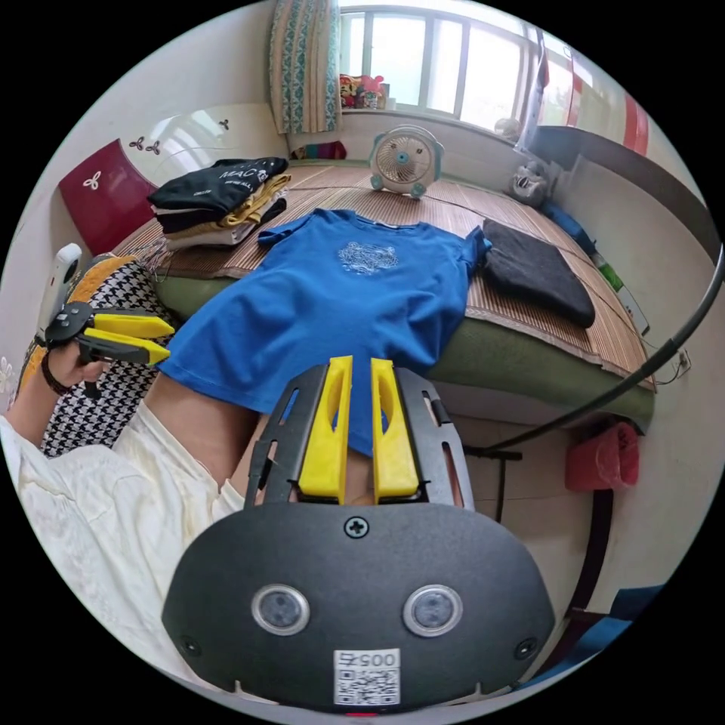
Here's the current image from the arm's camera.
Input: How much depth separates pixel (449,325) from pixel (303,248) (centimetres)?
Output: Looks like 9.2 cm.
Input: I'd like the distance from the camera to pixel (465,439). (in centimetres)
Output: Roughly 74.1 cm.
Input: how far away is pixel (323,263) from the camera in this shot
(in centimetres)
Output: About 43.1 cm.
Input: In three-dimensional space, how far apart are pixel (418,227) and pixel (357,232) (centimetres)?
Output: My estimate is 17.8 cm.
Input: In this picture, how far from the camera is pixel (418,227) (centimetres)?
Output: I'd estimate 51.8 cm.
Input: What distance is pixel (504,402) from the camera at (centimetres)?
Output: 62.4 cm, roughly.
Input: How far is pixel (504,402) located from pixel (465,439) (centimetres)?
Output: ~21.4 cm
